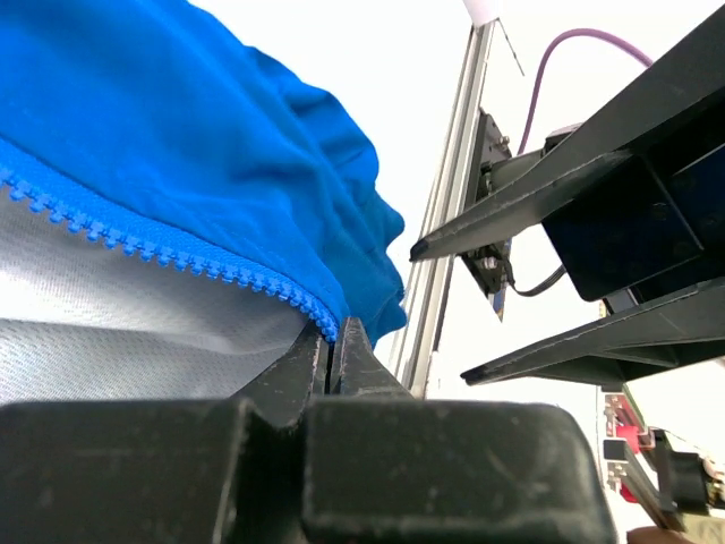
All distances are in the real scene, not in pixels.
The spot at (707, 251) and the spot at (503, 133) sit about 42cm from each other.
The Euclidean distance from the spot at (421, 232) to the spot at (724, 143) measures 21cm.
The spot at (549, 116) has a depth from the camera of 68cm.
